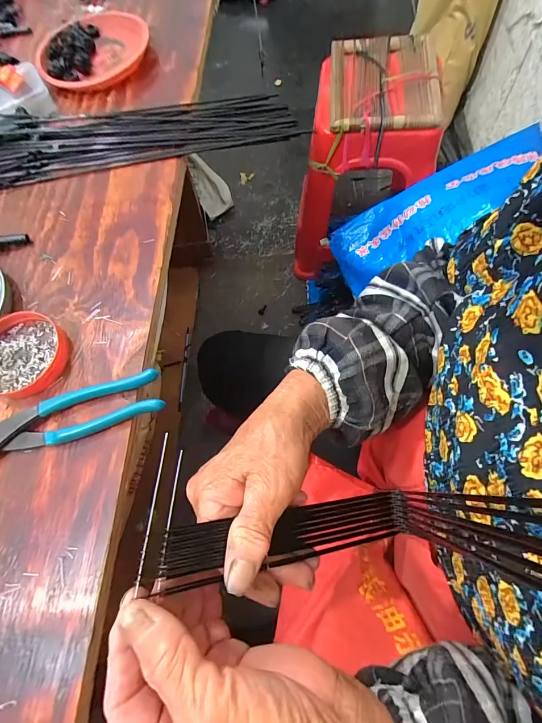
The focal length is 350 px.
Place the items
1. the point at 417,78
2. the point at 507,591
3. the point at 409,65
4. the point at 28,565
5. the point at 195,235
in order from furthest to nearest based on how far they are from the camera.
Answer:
the point at 195,235 → the point at 409,65 → the point at 417,78 → the point at 28,565 → the point at 507,591

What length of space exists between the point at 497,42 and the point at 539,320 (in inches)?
61.29

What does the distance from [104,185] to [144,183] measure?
0.050 metres

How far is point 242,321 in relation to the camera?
4.033ft

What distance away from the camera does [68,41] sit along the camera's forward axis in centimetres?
49.2

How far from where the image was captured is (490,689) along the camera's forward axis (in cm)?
17.8

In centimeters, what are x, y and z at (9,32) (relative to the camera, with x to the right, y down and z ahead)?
(-39.3, -49.5, 55.0)

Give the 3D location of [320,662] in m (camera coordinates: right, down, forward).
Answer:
(0.026, 0.154, 0.175)

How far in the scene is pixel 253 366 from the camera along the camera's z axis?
1.951ft

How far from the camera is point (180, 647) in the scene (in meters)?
0.154

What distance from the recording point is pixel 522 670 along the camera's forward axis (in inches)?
6.55

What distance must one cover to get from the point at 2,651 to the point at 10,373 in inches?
8.45

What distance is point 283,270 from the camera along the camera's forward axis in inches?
50.35

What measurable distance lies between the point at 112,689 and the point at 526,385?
249mm

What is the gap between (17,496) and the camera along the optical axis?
0.290 m

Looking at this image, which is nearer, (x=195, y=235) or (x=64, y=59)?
(x=64, y=59)

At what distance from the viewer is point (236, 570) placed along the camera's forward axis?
19.5 cm

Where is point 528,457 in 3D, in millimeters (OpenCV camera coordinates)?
(129, 48, 172)

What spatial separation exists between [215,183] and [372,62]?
0.679 metres

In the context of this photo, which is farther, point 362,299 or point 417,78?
point 417,78

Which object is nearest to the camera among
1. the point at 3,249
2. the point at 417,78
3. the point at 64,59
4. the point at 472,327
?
the point at 472,327

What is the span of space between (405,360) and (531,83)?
129.1cm
